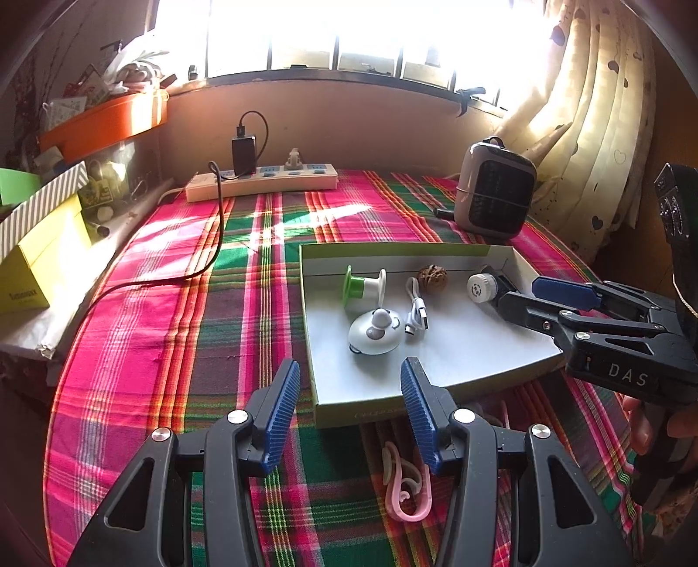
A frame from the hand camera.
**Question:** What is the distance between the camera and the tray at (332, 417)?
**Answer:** approximately 5.3in

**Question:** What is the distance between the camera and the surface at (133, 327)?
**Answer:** approximately 7.1in

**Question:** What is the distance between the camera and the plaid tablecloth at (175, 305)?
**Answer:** approximately 8.1in

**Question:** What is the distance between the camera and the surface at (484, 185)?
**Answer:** approximately 11.8in

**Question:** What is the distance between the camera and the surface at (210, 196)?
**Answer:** approximately 14.6in

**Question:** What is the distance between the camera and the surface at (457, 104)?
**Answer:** approximately 18.7in

